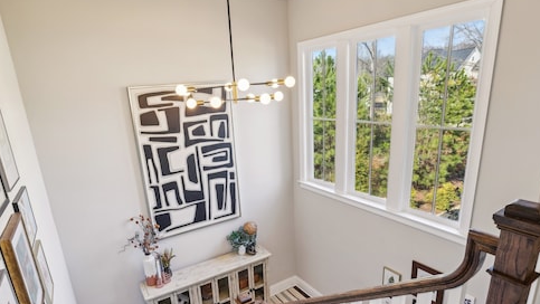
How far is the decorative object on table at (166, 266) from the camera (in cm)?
330.3
